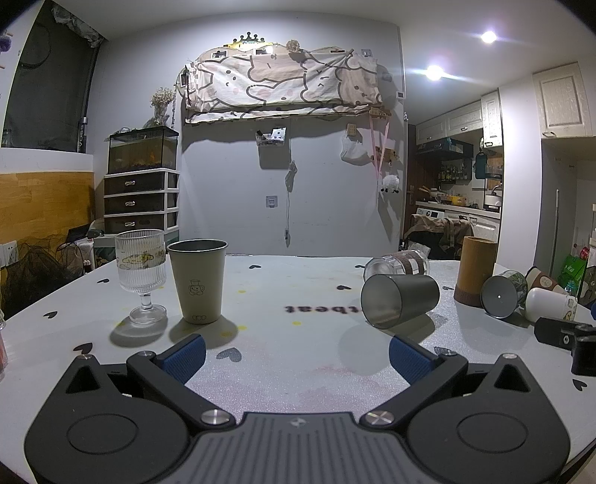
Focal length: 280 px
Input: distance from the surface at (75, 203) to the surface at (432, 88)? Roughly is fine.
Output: about 269 centimetres
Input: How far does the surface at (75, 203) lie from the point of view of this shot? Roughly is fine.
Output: about 102 centimetres
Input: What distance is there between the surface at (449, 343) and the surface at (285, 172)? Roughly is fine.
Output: about 109 centimetres
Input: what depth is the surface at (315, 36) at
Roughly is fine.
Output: about 102 centimetres
